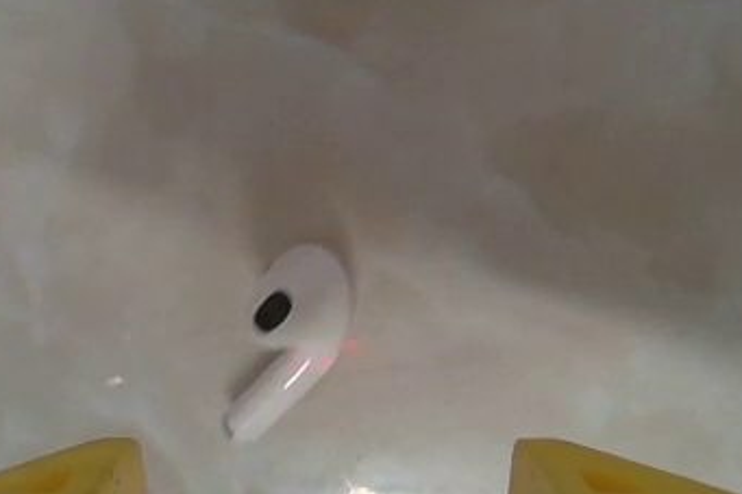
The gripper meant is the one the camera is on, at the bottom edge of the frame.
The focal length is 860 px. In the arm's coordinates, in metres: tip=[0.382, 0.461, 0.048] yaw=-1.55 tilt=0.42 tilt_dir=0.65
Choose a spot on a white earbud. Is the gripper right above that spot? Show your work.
White earbud: at (301, 320)
Spot straight below the gripper: (382, 375)
Offset right in the picture ≈ -0.009 m
Offset up in the picture ≈ 0.011 m
Picture right, in the arm's axes = (cos(yaw), sin(yaw)) = (cos(-1.55), sin(-1.55)) = (0.021, -1.000)
Picture up, in the arm's axes = (-sin(yaw), cos(yaw)) = (1.000, 0.021)
Move = offset right * picture right + offset up * picture up = -0.009 * (0.021, -1.000) + 0.011 * (1.000, 0.021) = (0.011, 0.009) m
New position = tip + move = (0.382, 0.461) + (0.011, 0.009) = (0.393, 0.470) m
Distance to move = sqrt(0.011^2 + 0.009^2) = 0.014 m
Lined up (within 0.02 m)? 0.014 < 0.02, so yes
